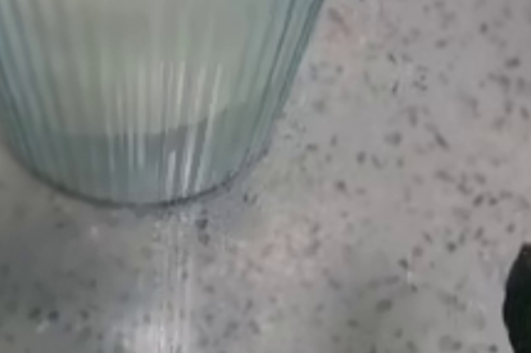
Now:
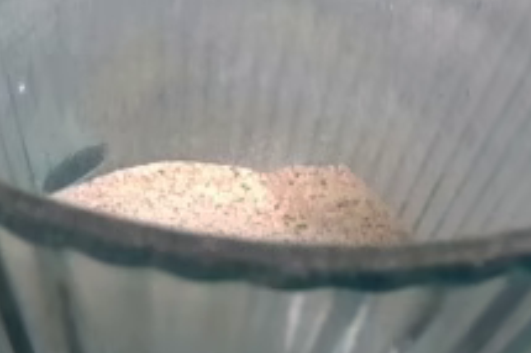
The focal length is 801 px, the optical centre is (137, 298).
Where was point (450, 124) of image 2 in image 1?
out of view
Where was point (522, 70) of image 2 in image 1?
out of view
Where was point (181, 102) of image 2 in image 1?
out of view
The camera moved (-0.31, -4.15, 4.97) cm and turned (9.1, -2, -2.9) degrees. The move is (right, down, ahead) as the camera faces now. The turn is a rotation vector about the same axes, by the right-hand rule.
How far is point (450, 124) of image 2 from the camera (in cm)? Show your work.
Match in image 1: out of view, so can't triangulate
Depth by eye ≈ 11.8 cm
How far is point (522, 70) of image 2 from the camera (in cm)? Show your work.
Match in image 1: out of view, so can't triangulate
Depth by eye ≈ 10.3 cm
